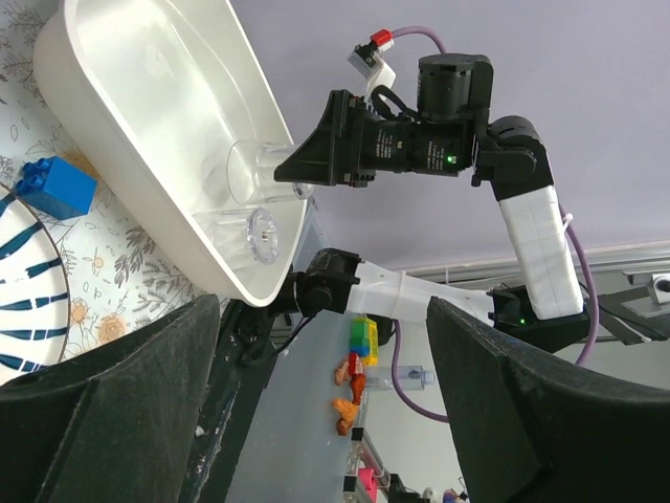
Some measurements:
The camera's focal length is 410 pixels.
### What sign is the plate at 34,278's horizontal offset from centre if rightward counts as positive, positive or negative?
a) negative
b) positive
a

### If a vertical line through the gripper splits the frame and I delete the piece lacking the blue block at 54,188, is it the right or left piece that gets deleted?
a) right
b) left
a

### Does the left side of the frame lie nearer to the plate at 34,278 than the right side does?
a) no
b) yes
b

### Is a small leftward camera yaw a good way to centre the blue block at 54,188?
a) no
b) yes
b

